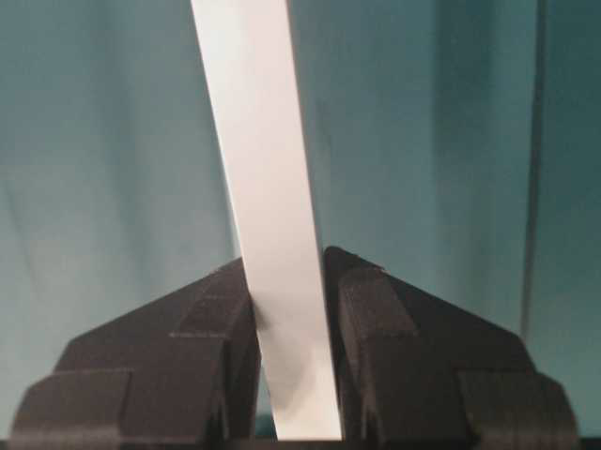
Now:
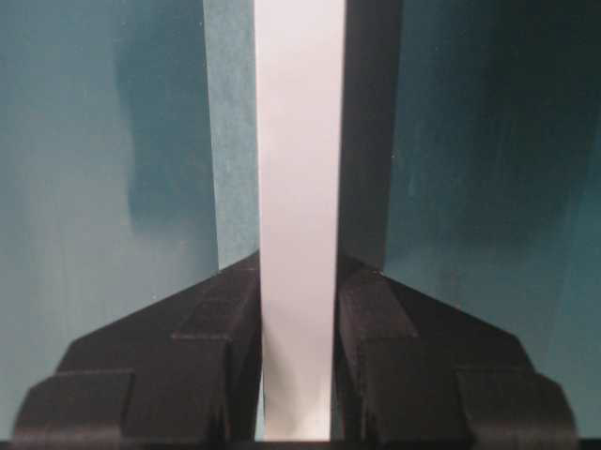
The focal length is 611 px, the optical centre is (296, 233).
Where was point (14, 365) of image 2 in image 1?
[118, 162]
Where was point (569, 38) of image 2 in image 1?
out of view
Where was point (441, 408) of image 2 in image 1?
on the gripper
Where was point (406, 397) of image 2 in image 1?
on the gripper
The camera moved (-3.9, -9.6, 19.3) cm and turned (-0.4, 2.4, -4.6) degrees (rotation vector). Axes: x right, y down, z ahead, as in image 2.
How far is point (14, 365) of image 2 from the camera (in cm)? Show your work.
Match in image 1: (118, 162)
Lens distortion: small
With the camera's turn undone = (118, 162) rotated by (0.4, -2.4, 4.6) degrees = (96, 141)
Shift in y = 141 - 365 = -224 px
Pixels from centre = 141 - 233 = -92 px
Depth = (focal length * move down - pixels from centre * move ahead) / shift = (611 * (-9.6) - (-92) * 19.3) / (-224) = (-5865.6 - (-1775.6)) / (-224) = -4090 / (-224) = 18.3 cm
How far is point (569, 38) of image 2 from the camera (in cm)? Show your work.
Match in image 1: out of view, so can't triangulate
Depth by eye ≈ 13.8 cm
